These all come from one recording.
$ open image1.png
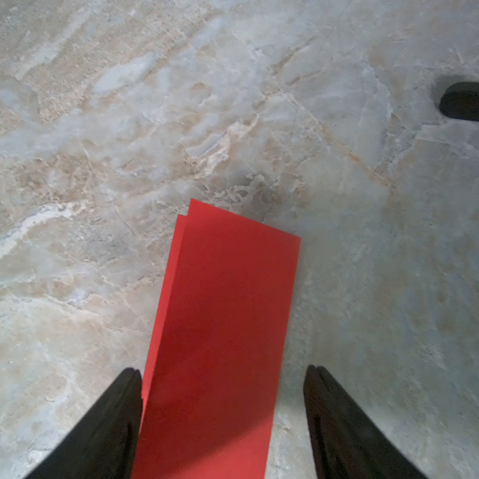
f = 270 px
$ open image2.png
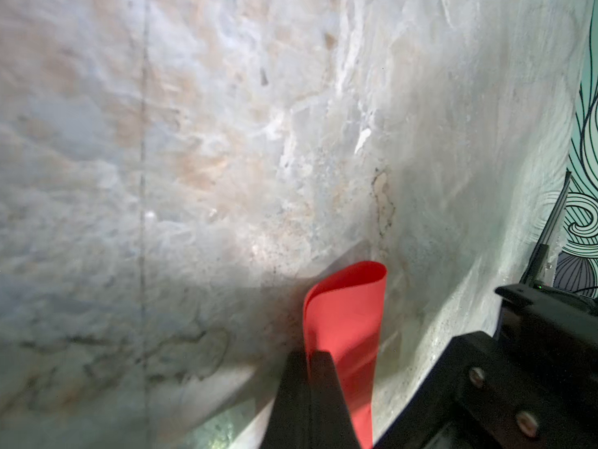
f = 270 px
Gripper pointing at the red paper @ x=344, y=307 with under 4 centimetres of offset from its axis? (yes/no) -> Yes
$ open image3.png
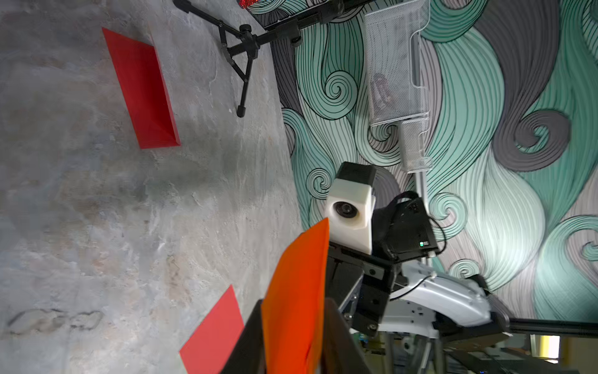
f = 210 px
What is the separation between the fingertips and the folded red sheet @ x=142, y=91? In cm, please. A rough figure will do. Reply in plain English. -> Measured from the fingertips, the folded red sheet @ x=142, y=91 is 29 centimetres away.
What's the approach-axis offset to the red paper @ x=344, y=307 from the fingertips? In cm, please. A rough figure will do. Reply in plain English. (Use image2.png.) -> The fingertips would draw even with the red paper @ x=344, y=307 after a forward move of 2 centimetres.
